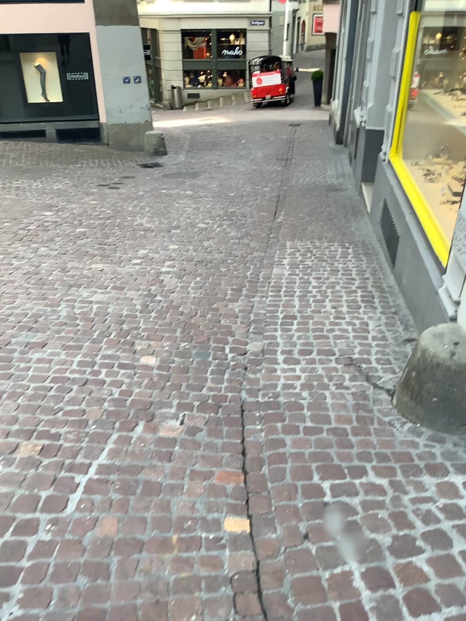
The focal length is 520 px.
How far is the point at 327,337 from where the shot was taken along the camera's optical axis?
3.36m

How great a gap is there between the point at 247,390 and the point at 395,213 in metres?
2.51

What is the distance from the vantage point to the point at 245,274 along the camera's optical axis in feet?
14.7

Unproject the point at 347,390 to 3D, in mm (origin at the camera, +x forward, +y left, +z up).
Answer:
(2758, -614, -463)

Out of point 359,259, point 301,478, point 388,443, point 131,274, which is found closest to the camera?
point 301,478

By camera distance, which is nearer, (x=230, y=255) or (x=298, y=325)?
(x=298, y=325)

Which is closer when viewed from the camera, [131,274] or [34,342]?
[34,342]

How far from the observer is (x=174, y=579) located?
1686mm

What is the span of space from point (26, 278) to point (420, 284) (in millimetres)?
3048

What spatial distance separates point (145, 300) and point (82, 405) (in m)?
1.41

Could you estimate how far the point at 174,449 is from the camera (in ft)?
7.61

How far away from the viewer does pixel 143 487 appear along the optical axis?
2078 mm

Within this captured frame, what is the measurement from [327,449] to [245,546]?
0.65m

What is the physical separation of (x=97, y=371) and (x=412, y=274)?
2172 mm

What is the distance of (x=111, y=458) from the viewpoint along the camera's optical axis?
2236mm

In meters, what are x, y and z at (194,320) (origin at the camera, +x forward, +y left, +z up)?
(3.62, 0.26, -0.12)

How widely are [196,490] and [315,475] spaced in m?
0.50

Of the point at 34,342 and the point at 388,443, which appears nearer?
the point at 388,443

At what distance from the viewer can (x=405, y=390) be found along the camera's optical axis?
253cm

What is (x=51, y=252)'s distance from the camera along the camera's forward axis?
4895 millimetres

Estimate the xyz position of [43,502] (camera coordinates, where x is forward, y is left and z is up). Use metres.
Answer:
(1.98, 0.72, -0.76)

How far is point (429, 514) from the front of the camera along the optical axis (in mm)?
1922

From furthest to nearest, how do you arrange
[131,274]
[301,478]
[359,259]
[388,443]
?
1. [359,259]
2. [131,274]
3. [388,443]
4. [301,478]
